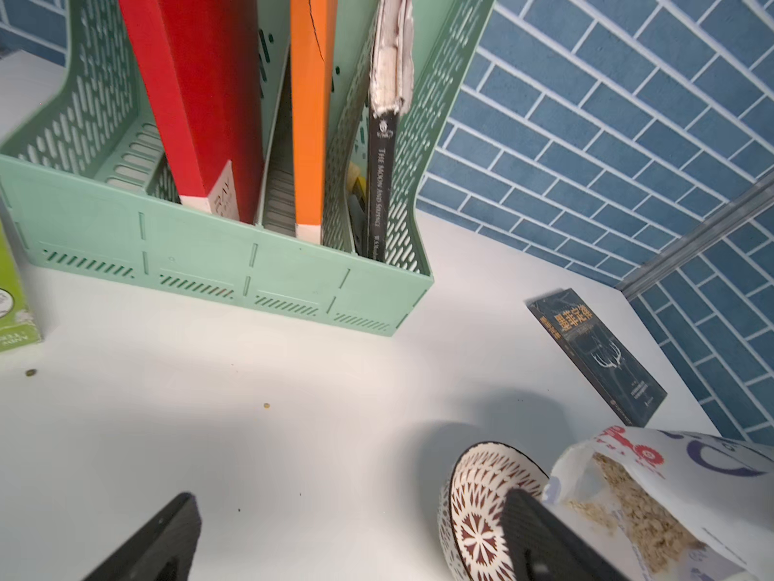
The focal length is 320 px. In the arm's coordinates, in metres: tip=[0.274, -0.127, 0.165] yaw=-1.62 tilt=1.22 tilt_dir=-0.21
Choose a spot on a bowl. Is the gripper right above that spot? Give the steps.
Bowl: at (495, 468)
Going straight down, the gripper lands at: (250, 558)
Offset right in the picture ~ 0.181 m
Offset up in the picture ~ 0.060 m
Picture right, in the arm's axes = (cos(yaw), sin(yaw)) = (cos(-1.62), sin(-1.62)) = (-0.049, -0.999)
Picture up, in the arm's axes = (-sin(yaw), cos(yaw)) = (0.999, -0.049)
Move = offset right * picture right + offset up * picture up = 0.181 * (-0.049, -0.999) + 0.060 * (0.999, -0.049) = (0.051, -0.184) m
New position = tip + move = (0.274, -0.127) + (0.051, -0.184) = (0.325, -0.311) m
Length of the move = sqrt(0.051**2 + (-0.184)**2) = 0.191 m
Lined up (within 0.02 m)? 0.191 >= 0.02, so no
